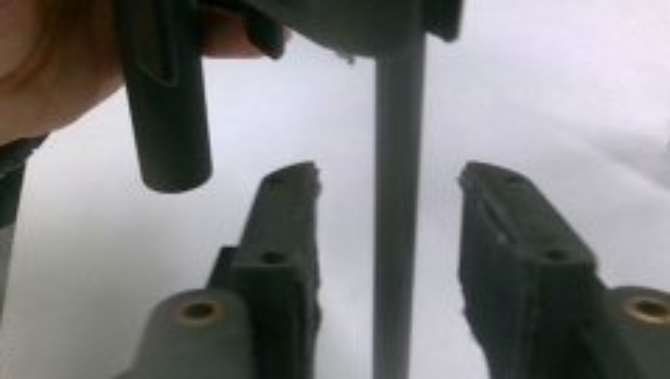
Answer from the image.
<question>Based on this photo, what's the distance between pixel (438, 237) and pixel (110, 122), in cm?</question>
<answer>28.7 cm or so.</answer>
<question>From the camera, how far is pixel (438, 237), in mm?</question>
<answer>Maybe 263 mm.</answer>
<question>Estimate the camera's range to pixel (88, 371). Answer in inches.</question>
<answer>Roughly 9.9 in.</answer>
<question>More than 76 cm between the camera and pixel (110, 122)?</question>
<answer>Nope.</answer>
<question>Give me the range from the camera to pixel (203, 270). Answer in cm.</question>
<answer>Its depth is about 28.7 cm.</answer>
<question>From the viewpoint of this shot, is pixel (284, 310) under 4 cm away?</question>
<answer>Nope.</answer>
